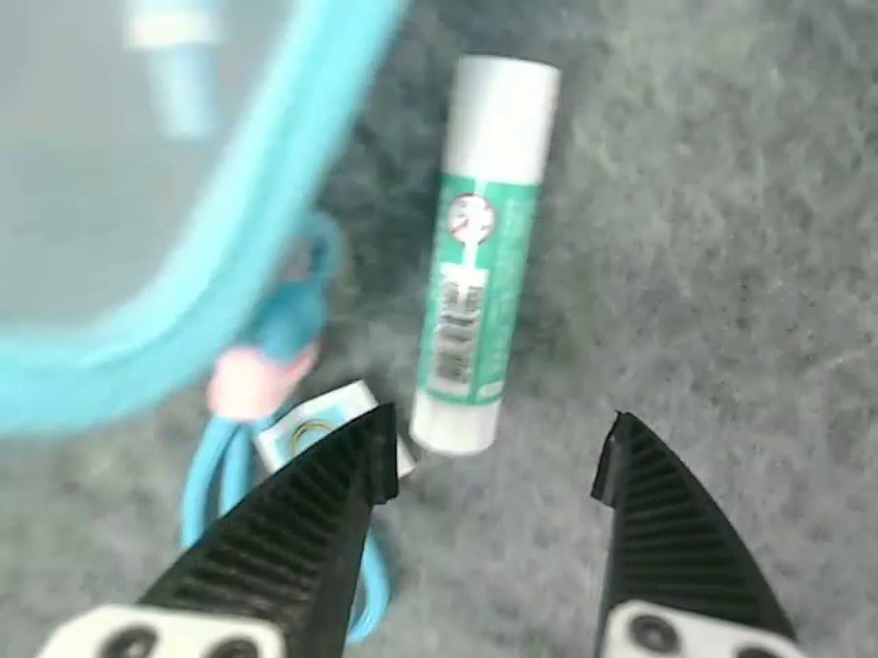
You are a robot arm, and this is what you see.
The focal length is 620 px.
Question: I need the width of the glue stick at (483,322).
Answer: 0.020m

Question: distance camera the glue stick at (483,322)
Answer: 0.132m

